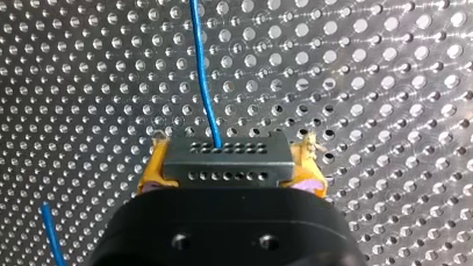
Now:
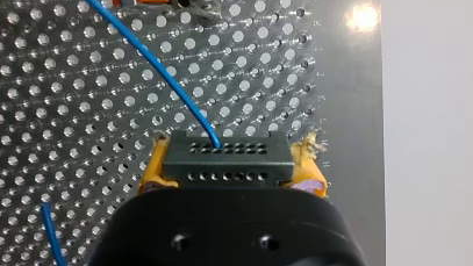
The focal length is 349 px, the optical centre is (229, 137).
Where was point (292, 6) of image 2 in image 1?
out of view
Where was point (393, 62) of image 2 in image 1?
out of view
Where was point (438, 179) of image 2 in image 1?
out of view
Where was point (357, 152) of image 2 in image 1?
out of view
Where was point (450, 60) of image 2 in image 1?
out of view
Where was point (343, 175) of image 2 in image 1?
out of view
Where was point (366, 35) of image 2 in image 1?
out of view
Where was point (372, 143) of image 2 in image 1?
out of view
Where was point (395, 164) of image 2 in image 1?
out of view
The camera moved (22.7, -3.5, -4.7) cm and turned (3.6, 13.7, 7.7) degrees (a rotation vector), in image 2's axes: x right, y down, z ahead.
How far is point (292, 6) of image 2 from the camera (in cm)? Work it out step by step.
In image 1: out of view, so can't triangulate
Depth by eye: about 30.0 cm
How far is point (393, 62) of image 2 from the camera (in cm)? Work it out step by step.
In image 1: out of view, so can't triangulate
Depth by eye: about 32.2 cm
